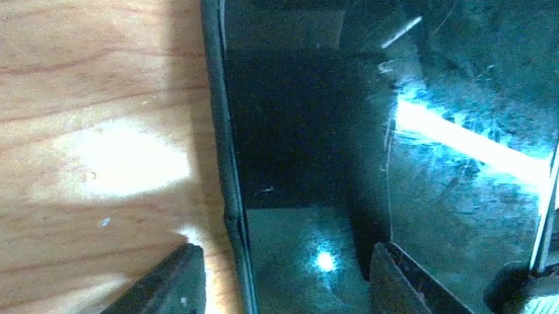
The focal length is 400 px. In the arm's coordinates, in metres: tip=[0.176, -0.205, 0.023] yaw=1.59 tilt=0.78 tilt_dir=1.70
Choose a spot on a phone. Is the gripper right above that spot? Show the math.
Phone: at (394, 48)
Going straight down, the gripper lands at: (287, 267)
Error right in the image ≈ 0.016 m
Error up in the image ≈ 0.053 m
Image right, in the arm's axes = (cos(yaw), sin(yaw)) = (cos(1.59), sin(1.59)) = (-0.019, 1.000)
Image up, in the arm's axes = (-sin(yaw), cos(yaw)) = (-1.000, -0.019)
Move = error right * image right + error up * image up = 0.016 * (-0.019, 1.000) + 0.053 * (-1.000, -0.019) = (-0.053, 0.015) m
New position = tip + move = (0.176, -0.205) + (-0.053, 0.015) = (0.123, -0.190) m
Distance to move = sqrt((-0.053)^2 + 0.015^2) = 0.055 m
Lined up (within 0.02 m)? 0.055 >= 0.02, so no
